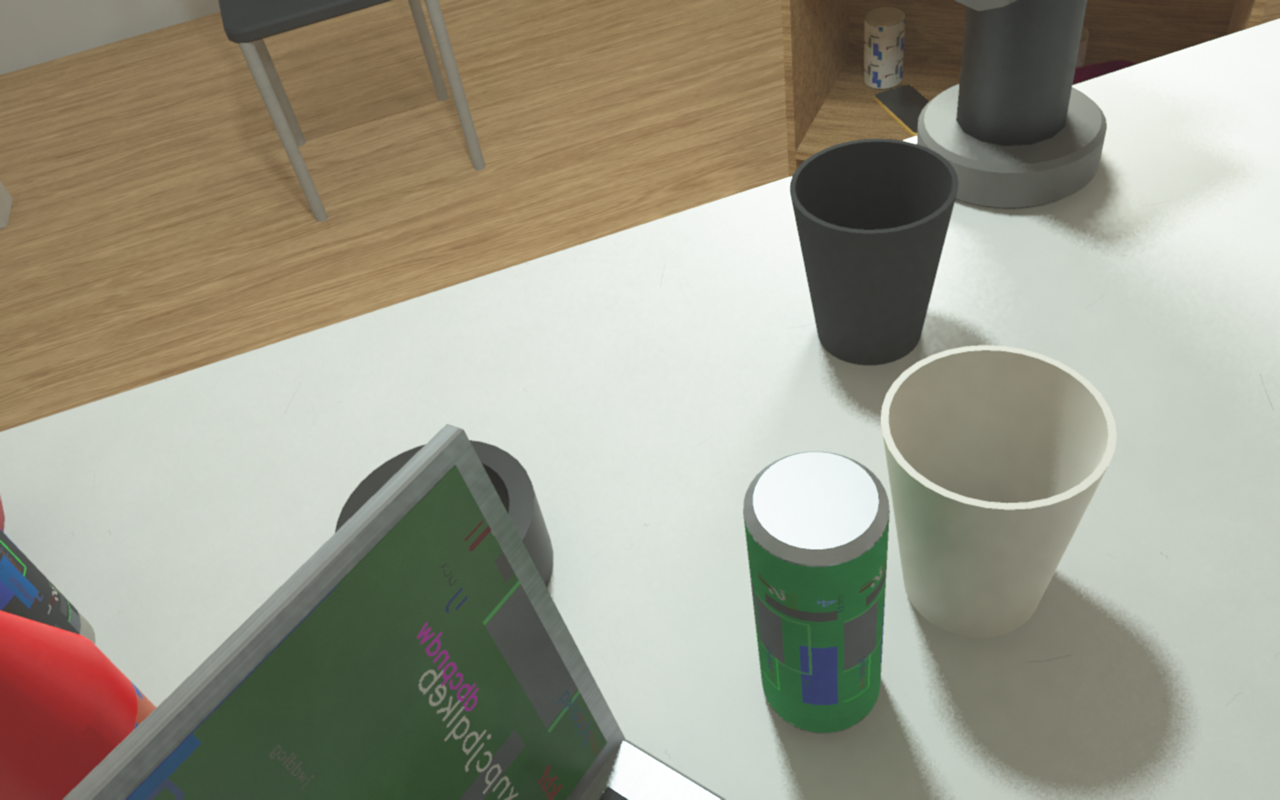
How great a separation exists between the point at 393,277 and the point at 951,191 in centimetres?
175.1

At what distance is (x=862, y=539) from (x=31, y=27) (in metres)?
3.579

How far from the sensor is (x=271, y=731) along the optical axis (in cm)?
30.0

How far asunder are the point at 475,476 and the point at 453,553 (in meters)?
0.027

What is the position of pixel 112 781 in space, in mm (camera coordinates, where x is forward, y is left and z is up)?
(264, 136, -98)

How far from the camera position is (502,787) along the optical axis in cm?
39.0

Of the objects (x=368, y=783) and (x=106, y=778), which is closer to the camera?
(x=106, y=778)

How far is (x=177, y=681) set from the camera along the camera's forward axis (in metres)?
0.517

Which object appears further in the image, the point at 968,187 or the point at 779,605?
the point at 968,187

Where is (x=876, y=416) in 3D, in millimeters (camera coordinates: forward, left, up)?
(577, -133, -9)

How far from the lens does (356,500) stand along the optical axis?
521 mm

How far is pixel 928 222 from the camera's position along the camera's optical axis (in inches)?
20.61

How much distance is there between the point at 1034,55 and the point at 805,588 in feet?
1.407

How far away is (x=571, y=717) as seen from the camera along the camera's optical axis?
415 mm

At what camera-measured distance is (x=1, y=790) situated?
1.092 ft

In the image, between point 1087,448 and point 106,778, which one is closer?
point 106,778

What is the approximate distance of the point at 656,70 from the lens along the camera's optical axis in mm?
2612
